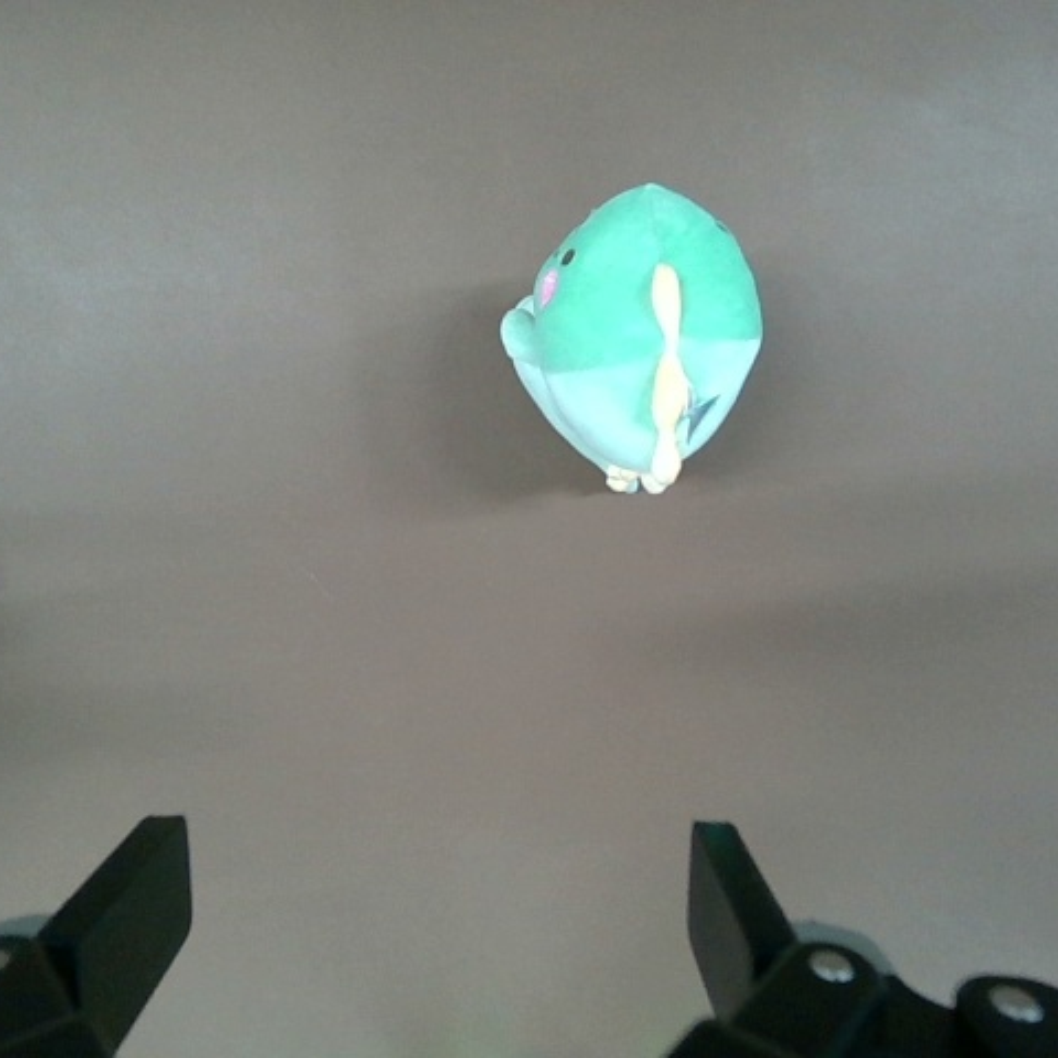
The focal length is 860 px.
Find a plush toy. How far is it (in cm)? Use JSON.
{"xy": [633, 340], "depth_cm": 36.3}
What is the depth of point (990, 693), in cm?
58.5
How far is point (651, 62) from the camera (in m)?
0.50
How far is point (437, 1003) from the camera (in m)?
0.64
